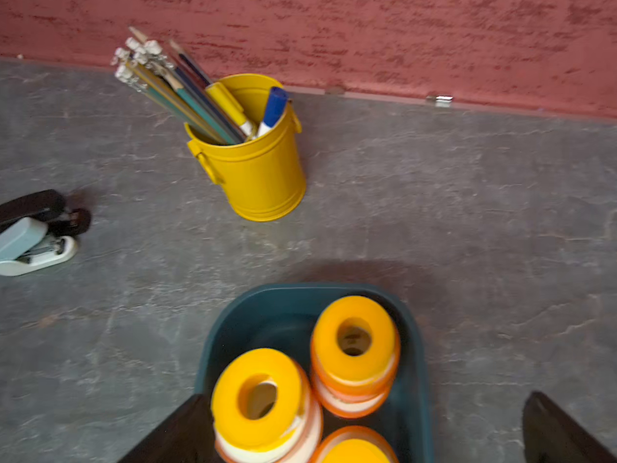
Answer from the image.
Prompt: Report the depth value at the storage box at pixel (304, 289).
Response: 0.278 m

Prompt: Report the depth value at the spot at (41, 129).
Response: 0.520 m

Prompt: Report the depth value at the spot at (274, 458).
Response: 0.233 m

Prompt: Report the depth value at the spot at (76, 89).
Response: 0.557 m

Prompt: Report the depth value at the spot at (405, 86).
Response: 0.483 m

